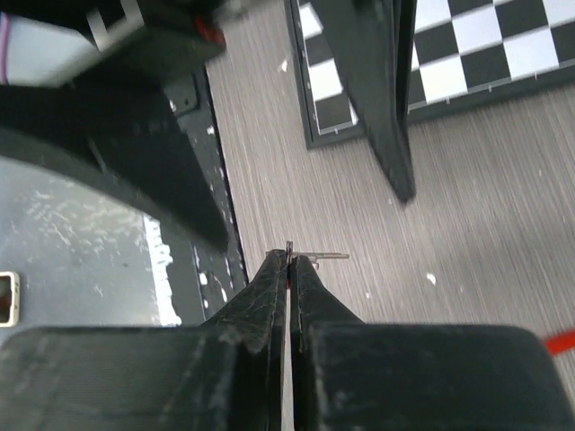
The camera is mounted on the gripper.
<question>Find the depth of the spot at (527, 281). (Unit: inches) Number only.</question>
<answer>12.9</answer>
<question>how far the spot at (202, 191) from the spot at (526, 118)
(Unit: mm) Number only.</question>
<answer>306</answer>
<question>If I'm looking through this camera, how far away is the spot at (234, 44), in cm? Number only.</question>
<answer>47.1</answer>
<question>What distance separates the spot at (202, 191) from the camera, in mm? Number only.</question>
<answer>178</answer>
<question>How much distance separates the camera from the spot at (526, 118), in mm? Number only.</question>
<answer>337</answer>
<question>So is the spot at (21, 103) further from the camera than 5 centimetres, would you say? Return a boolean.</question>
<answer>True</answer>
